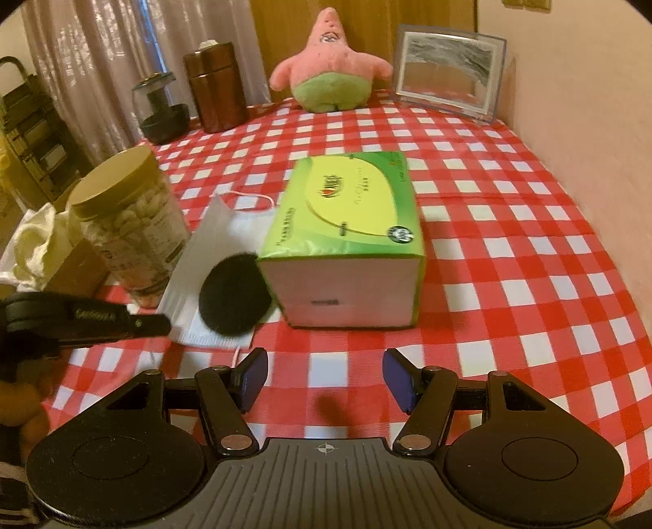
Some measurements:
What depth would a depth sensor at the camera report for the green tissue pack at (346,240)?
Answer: 0.170 m
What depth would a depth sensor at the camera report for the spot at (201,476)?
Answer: 0.048 m
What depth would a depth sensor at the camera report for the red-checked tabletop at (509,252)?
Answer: 0.255 m
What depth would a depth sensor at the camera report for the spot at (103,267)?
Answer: 0.311 m
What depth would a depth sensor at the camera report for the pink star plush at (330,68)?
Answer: 0.456 m
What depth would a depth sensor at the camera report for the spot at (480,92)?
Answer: 0.413 m
